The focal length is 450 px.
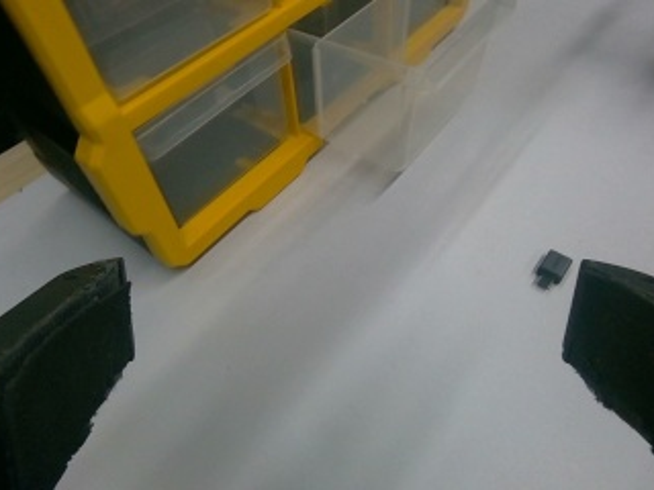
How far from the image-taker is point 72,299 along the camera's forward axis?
0.226ft

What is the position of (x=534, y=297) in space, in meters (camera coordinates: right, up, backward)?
(0.125, -0.032, -0.273)

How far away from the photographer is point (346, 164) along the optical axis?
355mm

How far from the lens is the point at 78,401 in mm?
68

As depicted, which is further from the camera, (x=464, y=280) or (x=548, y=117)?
(x=548, y=117)

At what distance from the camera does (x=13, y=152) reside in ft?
1.349

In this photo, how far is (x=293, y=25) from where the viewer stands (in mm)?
274

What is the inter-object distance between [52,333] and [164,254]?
8.43 inches

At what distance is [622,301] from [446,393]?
0.177m

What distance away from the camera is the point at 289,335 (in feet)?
0.874

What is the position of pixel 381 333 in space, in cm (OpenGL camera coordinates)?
(3.2, -5.3, -26.5)

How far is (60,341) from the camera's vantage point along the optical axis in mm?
64

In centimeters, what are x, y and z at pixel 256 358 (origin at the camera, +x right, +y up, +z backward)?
(-4.2, -6.7, -25.9)

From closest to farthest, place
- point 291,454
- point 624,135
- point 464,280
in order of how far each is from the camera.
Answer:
point 291,454, point 464,280, point 624,135

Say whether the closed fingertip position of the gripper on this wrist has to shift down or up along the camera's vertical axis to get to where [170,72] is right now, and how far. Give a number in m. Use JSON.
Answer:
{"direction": "up", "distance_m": 0.096}

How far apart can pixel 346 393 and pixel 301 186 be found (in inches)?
6.40

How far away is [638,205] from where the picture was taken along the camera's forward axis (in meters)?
0.313

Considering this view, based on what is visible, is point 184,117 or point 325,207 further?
point 325,207

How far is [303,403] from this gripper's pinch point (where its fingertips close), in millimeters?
152

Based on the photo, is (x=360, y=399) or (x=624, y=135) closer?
(x=360, y=399)

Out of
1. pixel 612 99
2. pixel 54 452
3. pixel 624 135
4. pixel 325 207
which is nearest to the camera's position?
pixel 54 452

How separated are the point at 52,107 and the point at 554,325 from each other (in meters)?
0.291

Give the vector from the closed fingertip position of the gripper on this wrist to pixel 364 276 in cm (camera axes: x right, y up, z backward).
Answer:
(1.9, -1.3, -17.5)

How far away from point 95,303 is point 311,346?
198 mm

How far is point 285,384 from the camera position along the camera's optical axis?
249mm

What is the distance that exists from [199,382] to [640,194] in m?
0.321

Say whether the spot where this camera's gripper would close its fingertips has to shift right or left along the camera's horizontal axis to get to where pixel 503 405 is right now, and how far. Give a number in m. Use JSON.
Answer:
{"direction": "right", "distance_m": 0.088}
